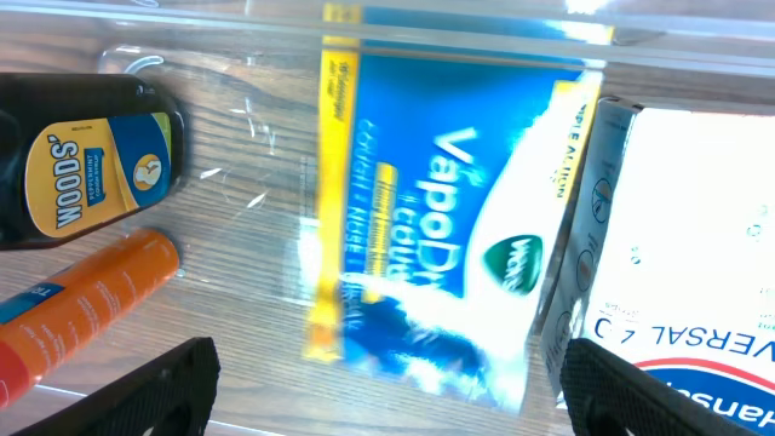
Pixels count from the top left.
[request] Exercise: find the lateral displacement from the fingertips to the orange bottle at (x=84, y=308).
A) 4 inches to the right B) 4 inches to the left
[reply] B
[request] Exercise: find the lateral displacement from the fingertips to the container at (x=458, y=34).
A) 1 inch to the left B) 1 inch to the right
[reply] B
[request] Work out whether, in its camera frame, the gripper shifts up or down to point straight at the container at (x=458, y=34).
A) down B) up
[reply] B
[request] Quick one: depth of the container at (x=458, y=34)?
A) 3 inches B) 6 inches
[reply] B
